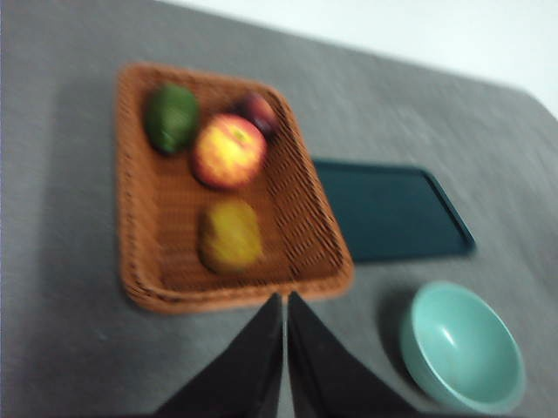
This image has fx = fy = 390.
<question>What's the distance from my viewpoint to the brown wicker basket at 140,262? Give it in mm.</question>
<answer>roughly 288 mm</answer>
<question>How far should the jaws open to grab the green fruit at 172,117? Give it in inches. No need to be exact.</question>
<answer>roughly 2 in</answer>
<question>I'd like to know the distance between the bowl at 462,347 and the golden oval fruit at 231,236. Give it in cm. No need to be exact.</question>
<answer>roughly 28 cm</answer>
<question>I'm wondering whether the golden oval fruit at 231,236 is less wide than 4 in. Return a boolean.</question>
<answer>true</answer>
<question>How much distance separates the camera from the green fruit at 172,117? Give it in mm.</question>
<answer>roughly 398 mm</answer>
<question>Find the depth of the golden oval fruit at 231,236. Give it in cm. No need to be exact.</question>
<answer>roughly 34 cm</answer>
